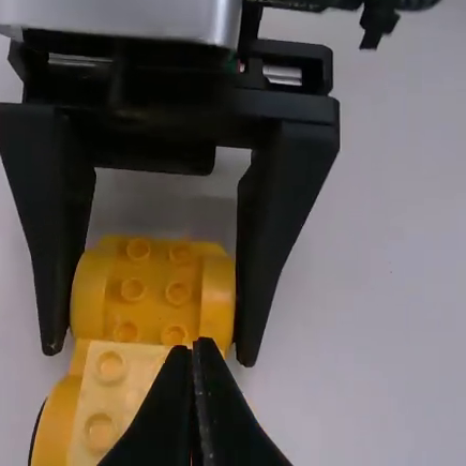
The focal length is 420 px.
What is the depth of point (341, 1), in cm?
9.8
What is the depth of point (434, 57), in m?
0.276
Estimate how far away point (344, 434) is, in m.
0.145
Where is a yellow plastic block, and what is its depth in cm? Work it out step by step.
Location: (143, 289)
Edges: (73, 284), (235, 299)
Span in pixels = √((235 − 73)² + (299 − 284)²) = 163 px
True span ≈ 5.3 cm
Depth = focal length × true span ÷ span in pixels = 420 × 5.3 ÷ 163 = 13.7 cm
